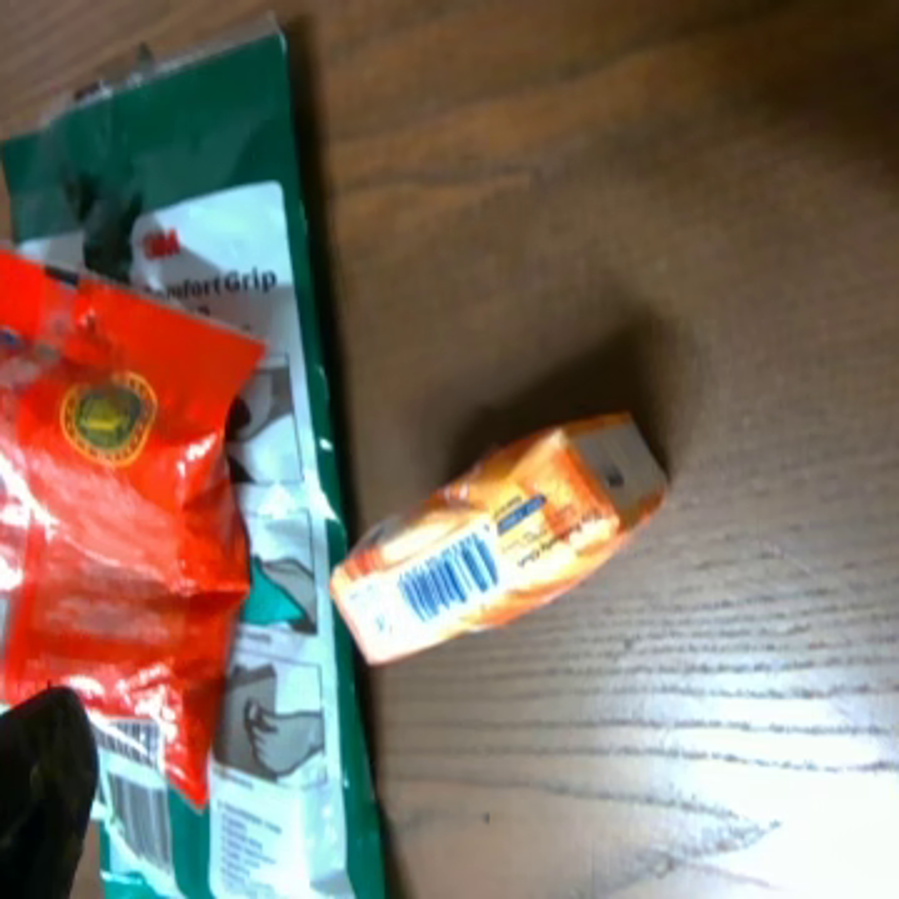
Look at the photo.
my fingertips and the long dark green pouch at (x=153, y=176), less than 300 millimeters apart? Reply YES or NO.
YES.
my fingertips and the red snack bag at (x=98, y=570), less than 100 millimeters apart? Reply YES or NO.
NO.
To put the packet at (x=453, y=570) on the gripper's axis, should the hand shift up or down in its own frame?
Down.
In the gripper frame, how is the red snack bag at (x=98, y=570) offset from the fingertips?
Left: 113 millimeters / down: 61 millimeters / forward: 128 millimeters.
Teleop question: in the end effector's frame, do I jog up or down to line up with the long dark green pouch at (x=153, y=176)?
Up.
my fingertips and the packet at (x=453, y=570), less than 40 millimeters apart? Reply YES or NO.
NO.
